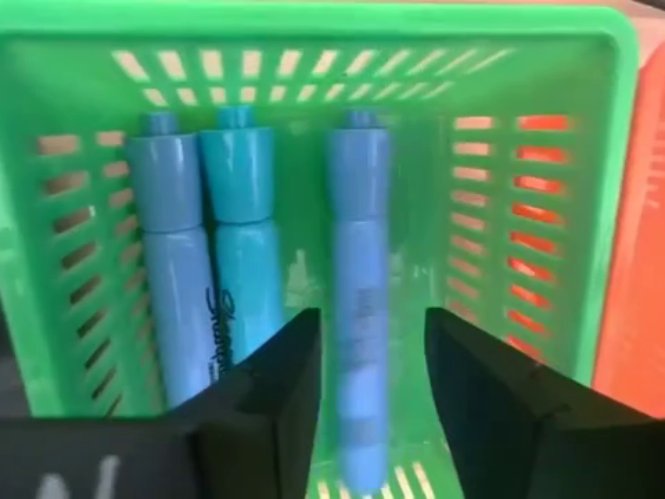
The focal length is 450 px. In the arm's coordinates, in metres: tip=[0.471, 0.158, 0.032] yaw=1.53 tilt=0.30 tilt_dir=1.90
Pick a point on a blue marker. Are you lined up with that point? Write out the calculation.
Blue marker: at (358, 140)
Going straight down, the gripper lands at: (360, 312)
Gap right in the image ≈ -0.001 m
Gap up in the image ≈ 0.045 m
Image right, in the arm's axes = (cos(yaw), sin(yaw)) = (cos(1.53), sin(1.53)) = (0.041, 0.999)
Image up, in the arm's axes = (-sin(yaw), cos(yaw)) = (-0.999, 0.041)
Move = gap right * image right + gap up * image up = -0.001 * (0.041, 0.999) + 0.045 * (-0.999, 0.041) = (-0.045, 0.001) m
Goal = tip + move = (0.471, 0.158) + (-0.045, 0.001) = (0.426, 0.159) m
Distance to move = sqrt((-0.045)^2 + 0.001^2) = 0.045 m
Lined up (within 0.02 m)? 0.045 >= 0.02, so no
